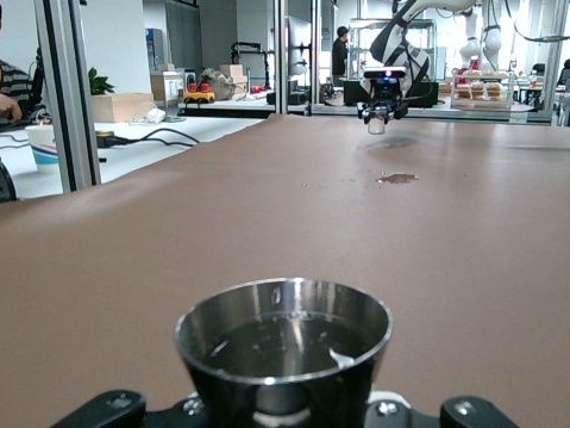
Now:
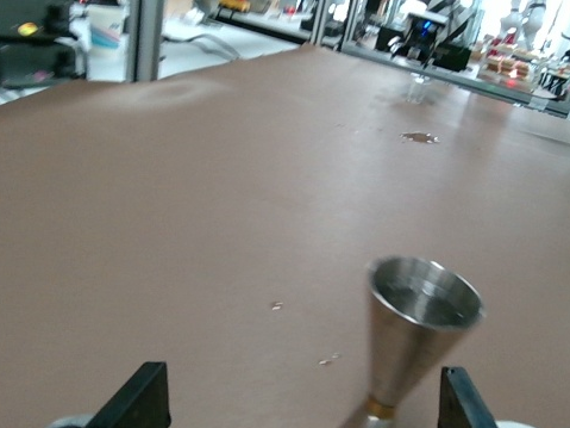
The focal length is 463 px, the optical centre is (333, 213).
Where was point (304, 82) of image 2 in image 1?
[268, 152]
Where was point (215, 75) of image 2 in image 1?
[170, 165]
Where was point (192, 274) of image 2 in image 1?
hidden
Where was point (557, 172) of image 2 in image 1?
[555, 179]
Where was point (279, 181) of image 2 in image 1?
[232, 265]
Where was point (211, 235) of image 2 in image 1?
[136, 356]
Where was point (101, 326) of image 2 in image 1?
out of view
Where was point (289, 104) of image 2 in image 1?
[251, 176]
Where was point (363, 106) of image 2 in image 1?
[333, 161]
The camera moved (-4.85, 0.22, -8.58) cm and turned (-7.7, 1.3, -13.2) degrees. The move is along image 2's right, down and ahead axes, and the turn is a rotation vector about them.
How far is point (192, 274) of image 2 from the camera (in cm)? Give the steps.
Same point in image 1: hidden, so can't triangulate
Estimated depth ≈ 34.7 cm
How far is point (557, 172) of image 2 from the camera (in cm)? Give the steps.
Same point in image 1: (555, 179)
Lens distortion: small
Corrected for the turn = (555, 179) rotated by (7.7, -1.3, 13.2) degrees = (554, 168)
Shift in y = 168 − 172 = -4 px, too small to triangulate
Estimated depth ≈ 93.8 cm
